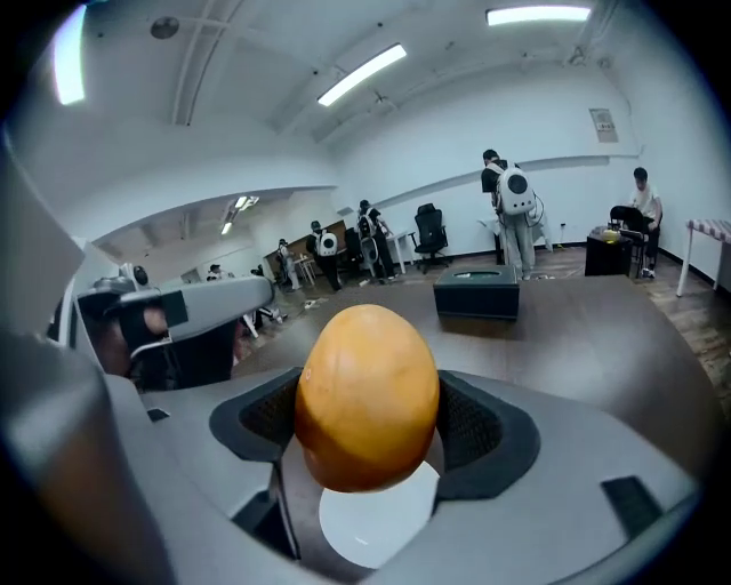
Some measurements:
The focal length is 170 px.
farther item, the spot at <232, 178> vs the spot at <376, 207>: spot at <376, 207>
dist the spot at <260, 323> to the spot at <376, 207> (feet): 11.9
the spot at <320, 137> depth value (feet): 10.1
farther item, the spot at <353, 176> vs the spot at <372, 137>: spot at <353, 176>
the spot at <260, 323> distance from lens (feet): 11.1
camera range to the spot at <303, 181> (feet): 9.8
